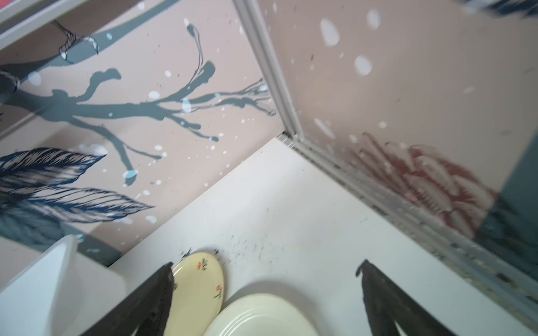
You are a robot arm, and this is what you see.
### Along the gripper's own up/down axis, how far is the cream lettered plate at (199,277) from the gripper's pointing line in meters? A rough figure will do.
0.25 m down relative to the gripper axis.

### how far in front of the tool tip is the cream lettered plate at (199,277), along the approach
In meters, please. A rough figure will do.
About 0.17 m.

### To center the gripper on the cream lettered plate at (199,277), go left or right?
Left, I think.

